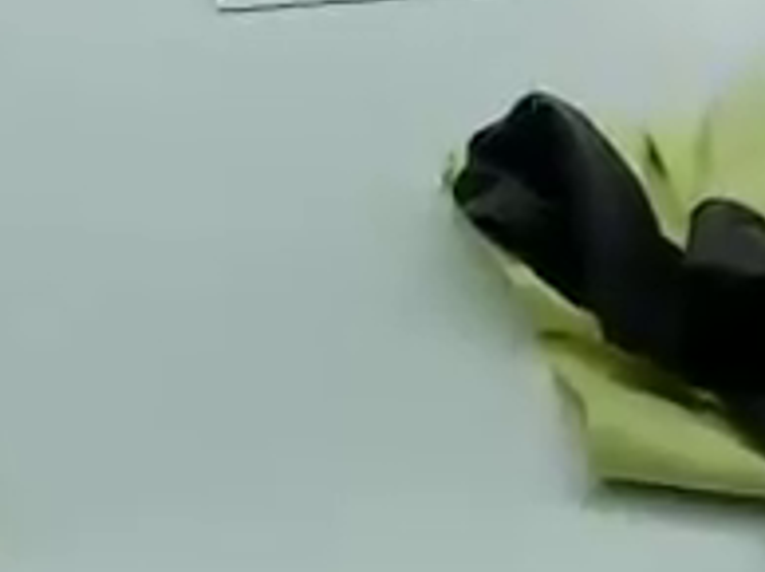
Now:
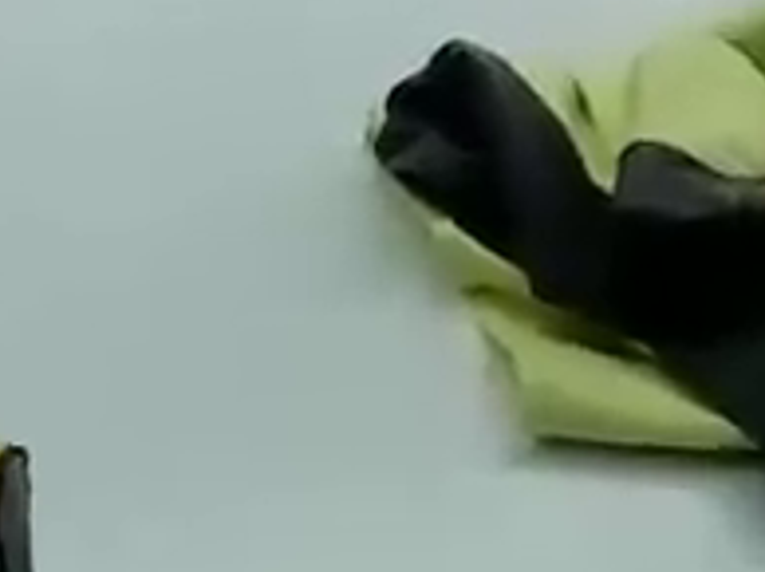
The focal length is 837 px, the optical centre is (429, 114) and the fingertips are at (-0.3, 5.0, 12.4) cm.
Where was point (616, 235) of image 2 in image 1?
[687, 289]
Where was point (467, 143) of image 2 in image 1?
[545, 192]
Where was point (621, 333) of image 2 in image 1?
[688, 382]
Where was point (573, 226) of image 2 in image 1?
[646, 277]
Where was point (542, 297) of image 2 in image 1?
[614, 343]
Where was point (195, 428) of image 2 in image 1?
[263, 451]
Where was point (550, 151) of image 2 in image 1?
[625, 204]
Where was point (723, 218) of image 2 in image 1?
out of view
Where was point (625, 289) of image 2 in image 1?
[694, 342]
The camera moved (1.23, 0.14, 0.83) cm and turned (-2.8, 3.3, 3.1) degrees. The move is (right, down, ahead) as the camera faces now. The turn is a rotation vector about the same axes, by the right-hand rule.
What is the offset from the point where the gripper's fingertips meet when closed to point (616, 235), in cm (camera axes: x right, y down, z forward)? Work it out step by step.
In image 1: (687, 289)
Lens distortion: too large to triangulate
Estimated depth ≈ 24.1 cm
Right of the camera ≈ 5.5 cm
Down from the camera ≈ 3.6 cm
From the fingertips = (right, down, depth) − fingertips = (5.5, 3.6, 24.1) − (-0.3, 5.0, 12.4) = (5.8, -1.4, 11.7) cm
Is that point where the fingertips would close? no
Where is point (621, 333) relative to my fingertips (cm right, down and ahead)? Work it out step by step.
In image 1: (688, 382)
Lens distortion: too large to triangulate
Estimated depth ≈ 23.8 cm
Right of the camera ≈ 5.7 cm
Down from the camera ≈ 6.5 cm
From the fingertips = (right, down, depth) − fingertips = (5.7, 6.5, 23.8) − (-0.3, 5.0, 12.4) = (6.0, 1.5, 11.4) cm
Is that point where the fingertips would close? no
